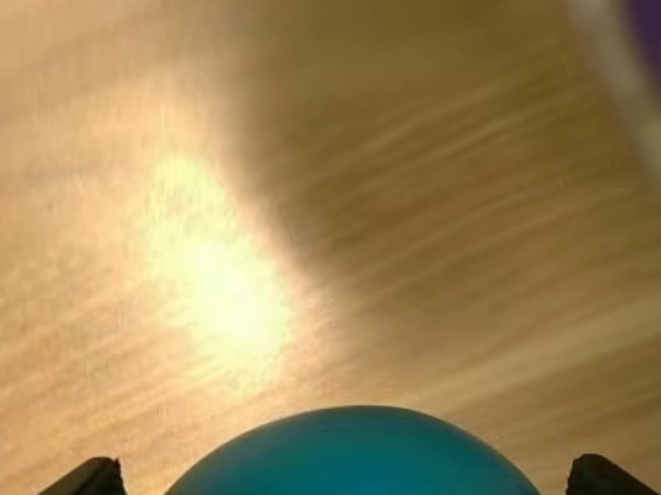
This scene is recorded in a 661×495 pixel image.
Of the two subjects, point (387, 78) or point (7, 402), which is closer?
point (387, 78)

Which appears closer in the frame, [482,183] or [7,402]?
[482,183]

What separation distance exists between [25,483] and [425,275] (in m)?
0.13

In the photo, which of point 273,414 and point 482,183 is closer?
point 482,183

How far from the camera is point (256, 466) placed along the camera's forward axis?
0.08 metres

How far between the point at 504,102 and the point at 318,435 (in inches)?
4.23

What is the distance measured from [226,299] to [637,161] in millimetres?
110

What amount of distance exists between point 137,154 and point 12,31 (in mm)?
38

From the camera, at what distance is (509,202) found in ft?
0.56

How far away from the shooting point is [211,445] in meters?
0.20

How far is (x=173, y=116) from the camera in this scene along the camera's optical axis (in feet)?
0.53

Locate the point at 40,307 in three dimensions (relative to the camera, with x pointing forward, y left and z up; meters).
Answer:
(0.180, 0.077, -0.016)

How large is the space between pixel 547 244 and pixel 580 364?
0.127 ft

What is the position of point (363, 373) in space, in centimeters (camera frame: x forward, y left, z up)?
(18.8, -0.9, -3.5)

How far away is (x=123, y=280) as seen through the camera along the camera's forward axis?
0.18 m

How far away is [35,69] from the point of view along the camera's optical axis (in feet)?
0.52

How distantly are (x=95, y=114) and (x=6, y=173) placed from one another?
1.10 inches

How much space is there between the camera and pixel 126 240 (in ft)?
0.57

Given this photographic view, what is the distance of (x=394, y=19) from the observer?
0.16m

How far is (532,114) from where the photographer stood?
0.16m

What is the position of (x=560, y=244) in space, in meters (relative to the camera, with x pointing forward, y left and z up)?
(0.175, -0.060, 0.001)
